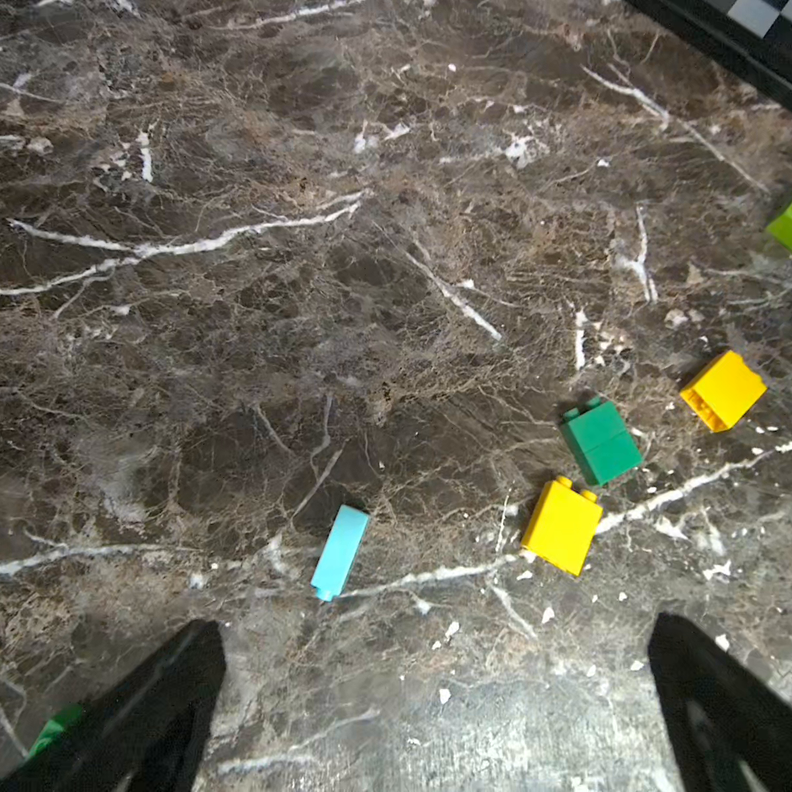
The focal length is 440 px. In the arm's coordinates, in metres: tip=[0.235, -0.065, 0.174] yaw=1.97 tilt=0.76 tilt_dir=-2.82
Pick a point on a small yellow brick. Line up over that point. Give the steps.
Small yellow brick: pixel (566, 515)
Going straight down, the gripper lands at: (409, 567)
Gap right in the image ≈ 0.088 m
Gap up in the image ≈ 0.025 m
Image right, in the arm's axes = (cos(yaw), sin(yaw)) = (cos(1.97), sin(1.97)) = (-0.389, 0.921)
Image up, in the arm's axes = (-sin(yaw), cos(yaw)) = (-0.921, -0.389)
Move = gap right · image right + gap up · image up = 0.088 · (-0.389, 0.921) + 0.025 · (-0.921, -0.389) = (-0.057, 0.071) m
New position = tip + move = (0.235, -0.065) + (-0.057, 0.071) = (0.178, 0.006) m
Length of the move = √((-0.057)² + 0.071²) = 0.091 m
Lined up before the move (within 0.02 m)? 0.091 ≥ 0.02, so no
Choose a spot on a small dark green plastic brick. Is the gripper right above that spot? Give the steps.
Small dark green plastic brick: pixel (596, 435)
Going straight down, the gripper lands at: (409, 567)
Gap right in the image ≈ 0.110 m
Gap up in the image ≈ 0.069 m
Image right, in the arm's axes = (cos(yaw), sin(yaw)) = (cos(1.97), sin(1.97)) = (-0.389, 0.921)
Image up, in the arm's axes = (-sin(yaw), cos(yaw)) = (-0.921, -0.389)
Move = gap right · image right + gap up · image up = 0.110 · (-0.389, 0.921) + 0.069 · (-0.921, -0.389) = (-0.106, 0.074) m
New position = tip + move = (0.235, -0.065) + (-0.106, 0.074) = (0.129, 0.009) m
Length of the move = √((-0.106)² + 0.074²) = 0.129 m
Lined up (within 0.02 m)? 0.129 ≥ 0.02, so no
